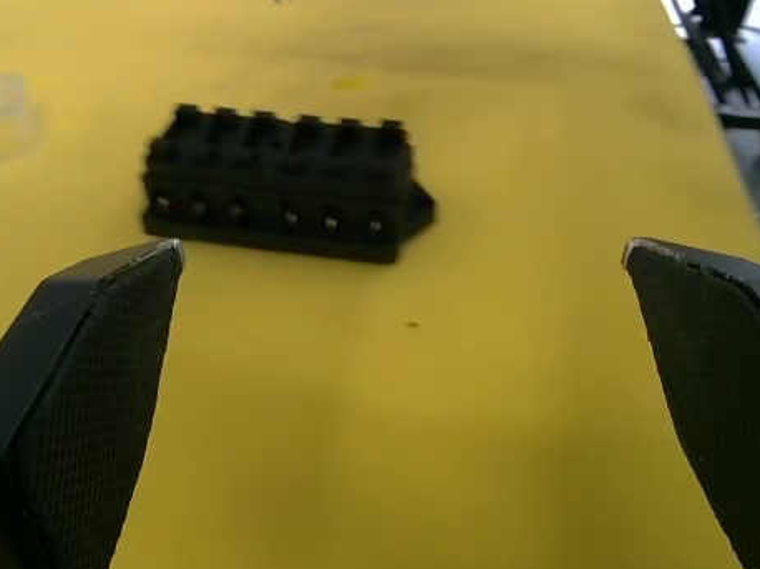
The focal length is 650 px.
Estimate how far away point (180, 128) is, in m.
0.23
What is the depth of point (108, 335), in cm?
7.2
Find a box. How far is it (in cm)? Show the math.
Pixel: (287, 184)
Opposite edges: (143, 173), (428, 194)
Apparent span = √((428 − 143)² + (194 − 173)²) = 286 px
True span ≈ 9.8 cm
Depth = focal length × true span ÷ apparent span = 650 × 9.8 ÷ 286 = 22.3 cm
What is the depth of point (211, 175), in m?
0.21
